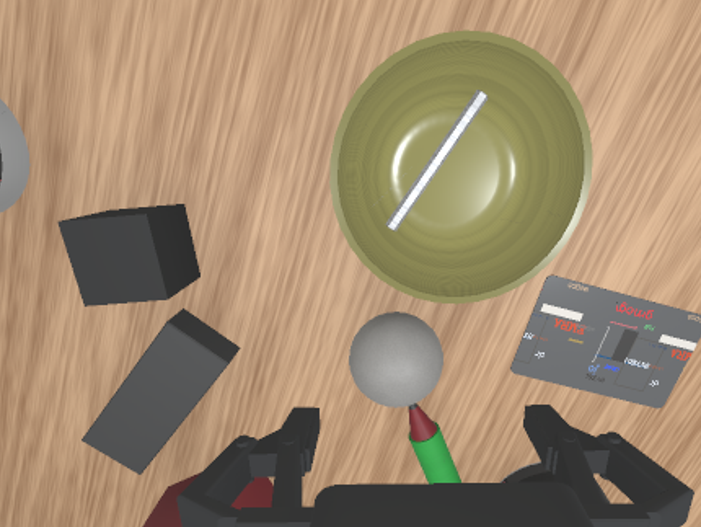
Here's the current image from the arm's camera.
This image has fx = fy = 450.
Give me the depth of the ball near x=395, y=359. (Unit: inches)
approximately 7.0 in
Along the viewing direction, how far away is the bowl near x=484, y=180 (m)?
approximately 0.195 m
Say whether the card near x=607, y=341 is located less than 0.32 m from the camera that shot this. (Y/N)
Y
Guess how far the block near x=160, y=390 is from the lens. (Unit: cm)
approximately 21.5 cm
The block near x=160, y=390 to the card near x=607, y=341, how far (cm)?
approximately 21.9 cm
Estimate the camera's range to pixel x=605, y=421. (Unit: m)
approximately 0.222 m
